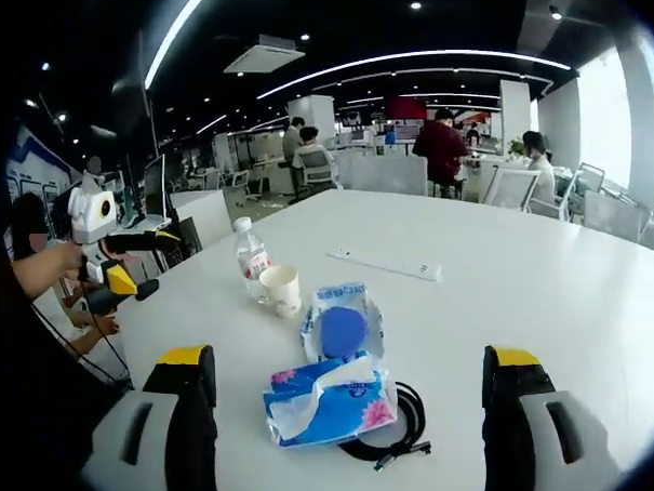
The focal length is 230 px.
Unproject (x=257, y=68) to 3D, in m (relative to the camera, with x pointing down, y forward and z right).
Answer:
(-2.959, 2.860, -1.234)

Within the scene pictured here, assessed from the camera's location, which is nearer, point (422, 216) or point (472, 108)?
point (422, 216)

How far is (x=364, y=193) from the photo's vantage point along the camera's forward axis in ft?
3.743

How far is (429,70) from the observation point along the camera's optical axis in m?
3.481

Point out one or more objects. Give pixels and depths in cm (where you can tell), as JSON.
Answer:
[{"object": "slim white strip", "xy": [387, 265], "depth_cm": 52.5}, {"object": "blue tissue pack", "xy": [330, 400], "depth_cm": 20.8}, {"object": "clear wrapper", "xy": [372, 320]}, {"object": "small water bottle", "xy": [250, 251]}, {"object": "white table", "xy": [541, 297]}, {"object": "black cable", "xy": [402, 427]}]

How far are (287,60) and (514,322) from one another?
4095 millimetres

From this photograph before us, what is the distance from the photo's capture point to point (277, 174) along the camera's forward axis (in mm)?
4390

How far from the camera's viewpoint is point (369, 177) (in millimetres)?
1382

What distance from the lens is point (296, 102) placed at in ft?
15.148

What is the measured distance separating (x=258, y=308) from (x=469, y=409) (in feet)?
1.372

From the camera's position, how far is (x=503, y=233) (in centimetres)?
58.4

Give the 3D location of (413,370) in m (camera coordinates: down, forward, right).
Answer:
(0.180, 0.274, 0.121)

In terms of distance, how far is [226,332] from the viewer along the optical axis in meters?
0.392

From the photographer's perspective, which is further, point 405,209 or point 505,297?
point 405,209

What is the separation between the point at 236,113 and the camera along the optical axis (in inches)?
195.21

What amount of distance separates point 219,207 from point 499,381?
2.394m

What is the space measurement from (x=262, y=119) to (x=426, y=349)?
6.292 metres

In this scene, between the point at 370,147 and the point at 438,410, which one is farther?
the point at 370,147
